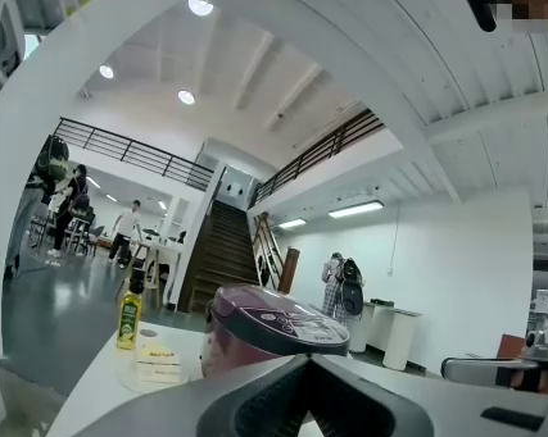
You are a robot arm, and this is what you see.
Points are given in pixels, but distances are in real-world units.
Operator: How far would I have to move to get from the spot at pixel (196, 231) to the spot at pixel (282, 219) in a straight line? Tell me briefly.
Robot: 3.59 meters
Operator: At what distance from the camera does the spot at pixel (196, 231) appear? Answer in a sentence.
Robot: The camera is 2.47 meters from the spot at pixel (196, 231).
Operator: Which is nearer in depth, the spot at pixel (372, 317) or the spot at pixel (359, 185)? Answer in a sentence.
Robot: It looks like the spot at pixel (372, 317) is nearer.
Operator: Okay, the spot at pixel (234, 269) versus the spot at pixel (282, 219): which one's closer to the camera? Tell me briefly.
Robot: The spot at pixel (234, 269), I think.
